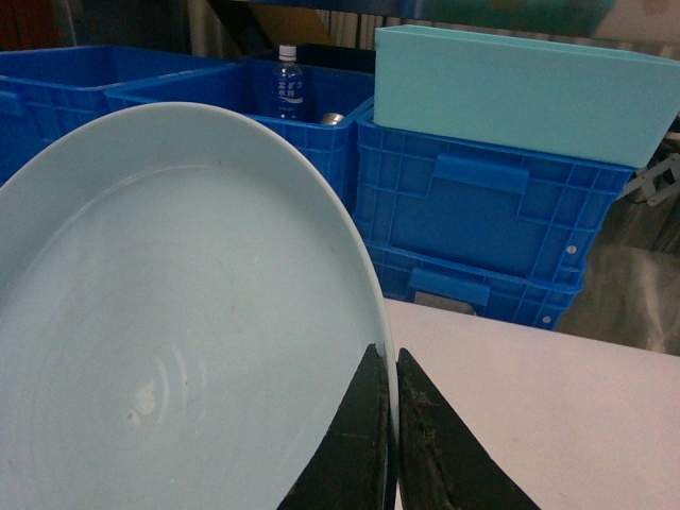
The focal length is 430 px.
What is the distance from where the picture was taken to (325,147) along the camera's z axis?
1.637ft

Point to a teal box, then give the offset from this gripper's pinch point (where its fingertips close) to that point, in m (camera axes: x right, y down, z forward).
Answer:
(520, 89), offset (0.172, -0.205, 0.339)

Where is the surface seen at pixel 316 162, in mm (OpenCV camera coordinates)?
(-36, -124, 513)

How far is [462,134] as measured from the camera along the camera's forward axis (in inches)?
18.89

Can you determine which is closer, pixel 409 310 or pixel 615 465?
pixel 615 465

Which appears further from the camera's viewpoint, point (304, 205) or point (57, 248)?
point (57, 248)

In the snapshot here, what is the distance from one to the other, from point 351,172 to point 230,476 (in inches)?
19.06

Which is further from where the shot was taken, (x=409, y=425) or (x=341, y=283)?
(x=341, y=283)

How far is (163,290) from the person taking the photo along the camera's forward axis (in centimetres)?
13.7

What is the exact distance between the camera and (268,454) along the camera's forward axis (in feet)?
0.36

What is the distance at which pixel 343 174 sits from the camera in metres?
0.55

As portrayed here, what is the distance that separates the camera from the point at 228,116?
114mm

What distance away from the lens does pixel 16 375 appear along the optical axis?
14.0 centimetres

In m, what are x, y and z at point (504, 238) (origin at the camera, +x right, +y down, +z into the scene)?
(0.198, -0.033, 0.533)

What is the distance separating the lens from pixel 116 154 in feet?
0.45

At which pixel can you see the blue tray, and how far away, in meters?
(324, 157), 0.507 meters

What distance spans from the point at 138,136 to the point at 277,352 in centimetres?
8.0

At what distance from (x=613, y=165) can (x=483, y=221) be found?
0.487ft

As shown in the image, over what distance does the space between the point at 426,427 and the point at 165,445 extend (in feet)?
0.28
